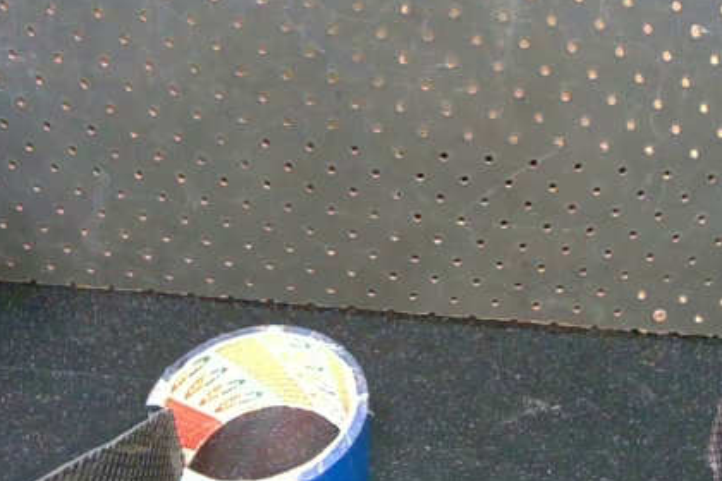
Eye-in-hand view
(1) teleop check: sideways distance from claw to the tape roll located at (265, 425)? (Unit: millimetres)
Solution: Left by 92 mm
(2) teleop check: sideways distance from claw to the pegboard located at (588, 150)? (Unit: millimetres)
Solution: Right by 76 mm
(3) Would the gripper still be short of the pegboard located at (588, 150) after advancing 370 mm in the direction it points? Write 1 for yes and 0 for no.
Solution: 0
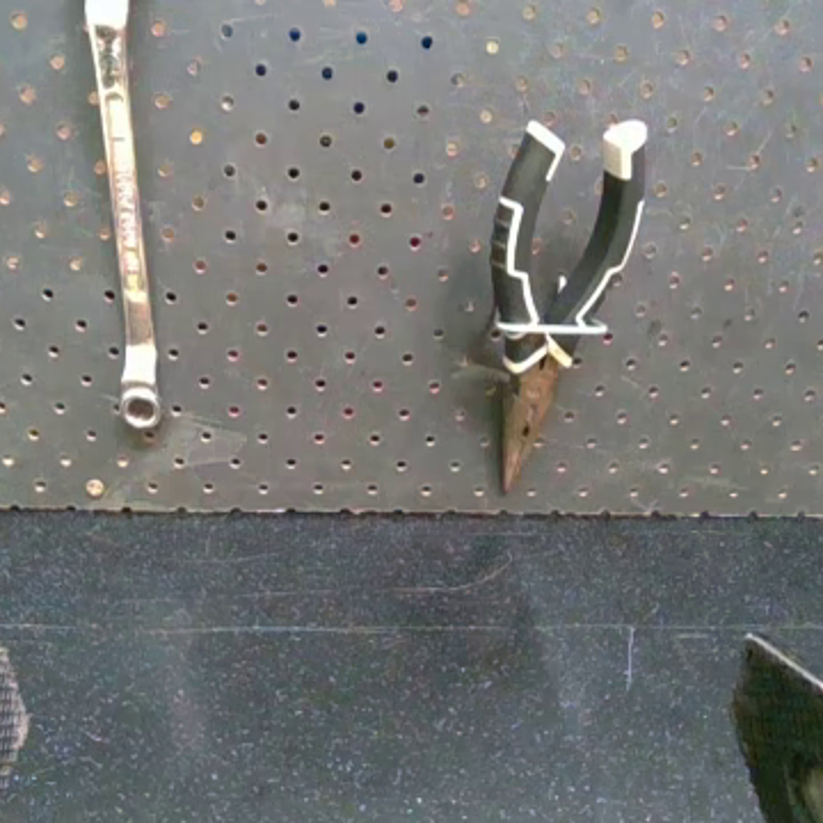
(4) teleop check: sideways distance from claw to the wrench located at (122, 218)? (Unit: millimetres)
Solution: Left by 110 mm
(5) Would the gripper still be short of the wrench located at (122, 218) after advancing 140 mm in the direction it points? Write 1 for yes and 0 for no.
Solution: 1
